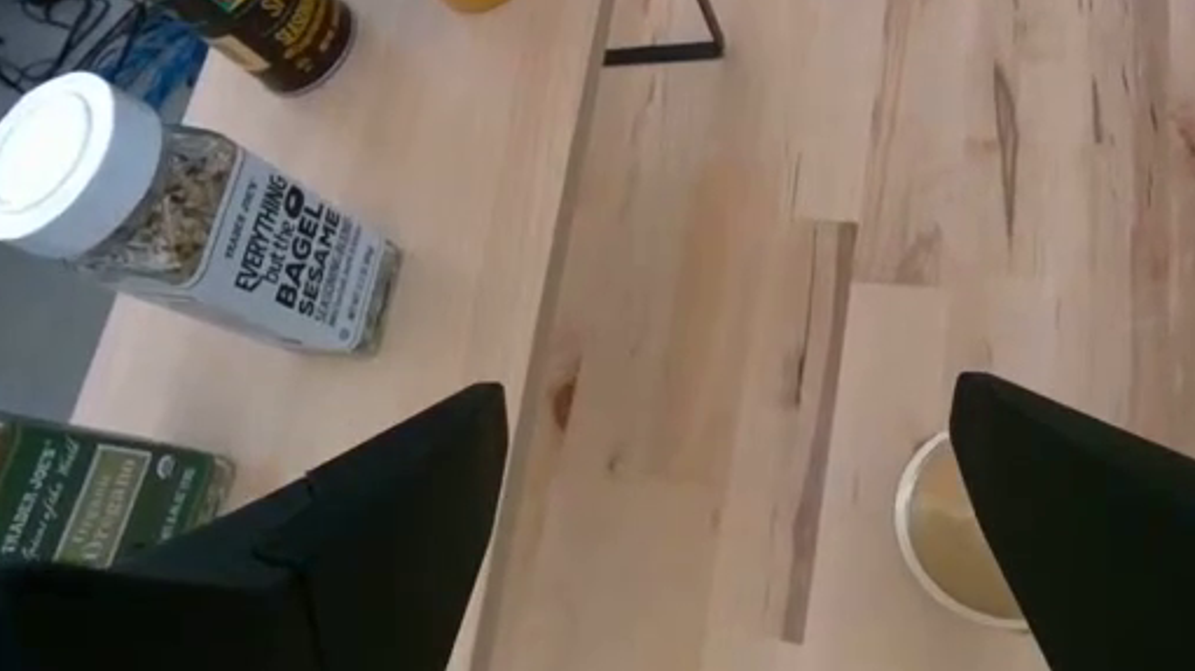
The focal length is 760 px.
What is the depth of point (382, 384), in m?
0.253
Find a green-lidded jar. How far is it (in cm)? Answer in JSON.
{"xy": [31, 489], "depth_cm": 20.0}
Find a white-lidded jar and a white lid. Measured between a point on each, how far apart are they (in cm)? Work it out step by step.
White-lidded jar: at (129, 197), depth ≈ 17.6 cm
White lid: at (66, 162), depth ≈ 17.1 cm
Offset across the image ≈ 1.3 cm
Depth offset = 17.6 − 17.1 = 0.5 cm
Distance = √(offset across the image² + depth offset²) = √(1.3² + 0.5²) = 1.4 cm
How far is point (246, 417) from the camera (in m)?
0.266
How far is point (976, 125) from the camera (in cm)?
37.6
